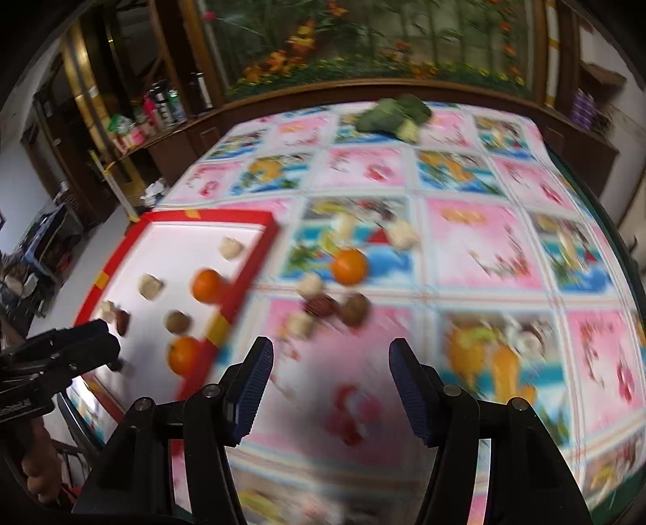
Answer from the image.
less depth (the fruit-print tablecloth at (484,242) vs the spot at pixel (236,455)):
The spot at pixel (236,455)
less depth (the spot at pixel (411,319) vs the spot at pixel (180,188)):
The spot at pixel (411,319)
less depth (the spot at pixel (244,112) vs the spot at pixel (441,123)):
The spot at pixel (441,123)
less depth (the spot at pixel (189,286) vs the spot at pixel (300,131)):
The spot at pixel (189,286)
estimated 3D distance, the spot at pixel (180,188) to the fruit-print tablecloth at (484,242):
503 millimetres
